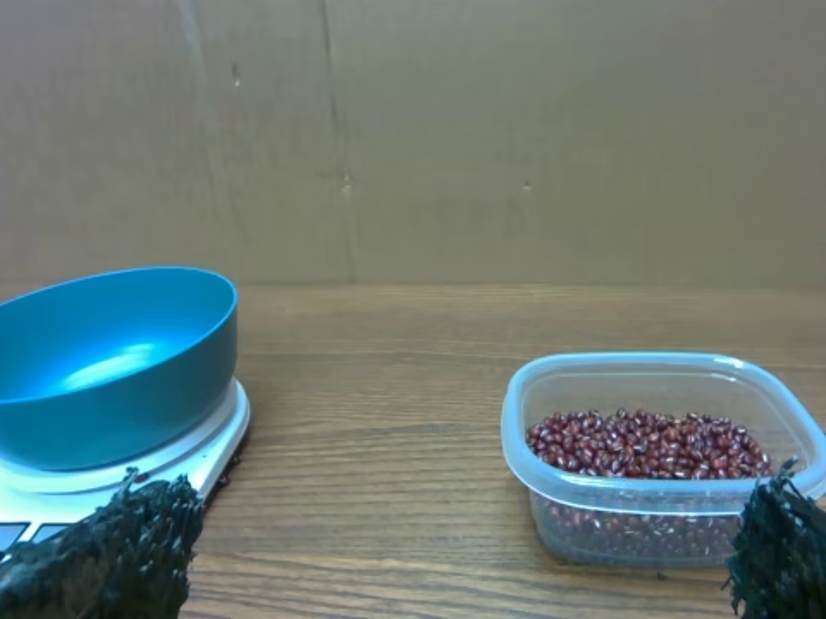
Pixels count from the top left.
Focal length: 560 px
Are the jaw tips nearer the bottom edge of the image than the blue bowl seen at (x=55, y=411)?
yes
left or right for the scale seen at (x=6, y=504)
left
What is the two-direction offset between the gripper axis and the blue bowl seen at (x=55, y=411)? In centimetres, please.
20.8 left and 9.1 down
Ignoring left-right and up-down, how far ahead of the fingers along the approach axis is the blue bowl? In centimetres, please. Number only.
15.5
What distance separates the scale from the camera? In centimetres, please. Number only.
31.4
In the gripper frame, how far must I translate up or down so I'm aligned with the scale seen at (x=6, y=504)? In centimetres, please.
16.2 down
